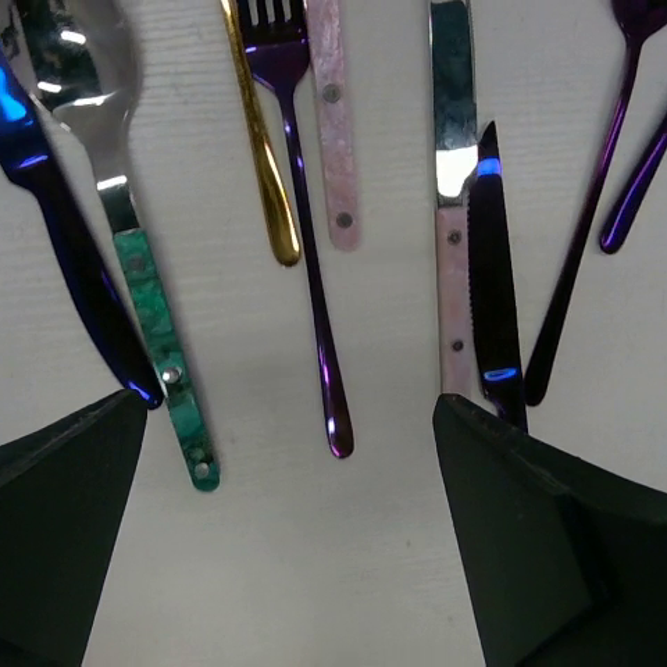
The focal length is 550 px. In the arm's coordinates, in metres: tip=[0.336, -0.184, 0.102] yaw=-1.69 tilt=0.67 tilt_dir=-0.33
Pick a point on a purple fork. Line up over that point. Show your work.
Purple fork: pixel (275, 40)
Spot straight below the gripper: (265, 338)
Gap right in the picture ≈ 0.005 m
Gap up in the picture ≈ 0.111 m
Picture right, in the arm's axes = (cos(yaw), sin(yaw)) = (cos(-1.69), sin(-1.69)) = (-0.119, -0.993)
Picture up, in the arm's axes = (-sin(yaw), cos(yaw)) = (0.993, -0.119)
Move = gap right × picture right + gap up × picture up = 0.005 × (-0.119, -0.993) + 0.111 × (0.993, -0.119) = (0.110, -0.018) m
New position = tip + move = (0.336, -0.184) + (0.110, -0.018) = (0.446, -0.202) m
Length of the move = √(0.110² + (-0.018)²) = 0.111 m
Lined up to begin with (within 0.02 m)? 0.111 ≥ 0.02, so no
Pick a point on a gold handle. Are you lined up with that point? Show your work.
Gold handle: pixel (278, 214)
Spot straight below the gripper: (265, 338)
Gap right in the picture ≈ 0.006 m
Gap up in the picture ≈ 0.050 m
Picture right, in the arm's axes = (cos(yaw), sin(yaw)) = (cos(-1.69), sin(-1.69)) = (-0.119, -0.993)
Picture up, in the arm's axes = (-sin(yaw), cos(yaw)) = (0.993, -0.119)
Move = gap right × picture right + gap up × picture up = 0.006 × (-0.119, -0.993) + 0.050 × (0.993, -0.119) = (0.049, -0.012) m
New position = tip + move = (0.336, -0.184) + (0.049, -0.012) = (0.385, -0.196) m
Length of the move = √(0.049² + (-0.012)²) = 0.050 m
Lined up (within 0.02 m)? 0.050 ≥ 0.02, so no
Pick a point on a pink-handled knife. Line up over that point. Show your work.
Pink-handled knife: pixel (324, 24)
Spot straight below the gripper: (265, 338)
Gap right in the picture ≈ 0.021 m
Gap up in the picture ≈ 0.116 m
Picture right, in the arm's axes = (cos(yaw), sin(yaw)) = (cos(-1.69), sin(-1.69)) = (-0.119, -0.993)
Picture up, in the arm's axes = (-sin(yaw), cos(yaw)) = (0.993, -0.119)
Move = gap right × picture right + gap up × picture up = 0.021 × (-0.119, -0.993) + 0.116 × (0.993, -0.119) = (0.113, -0.035) m
New position = tip + move = (0.336, -0.184) + (0.113, -0.035) = (0.449, -0.219) m
Length of the move = √(0.113² + (-0.035)²) = 0.118 m
Lined up to begin with (within 0.02 m)? 0.118 ≥ 0.02, so no
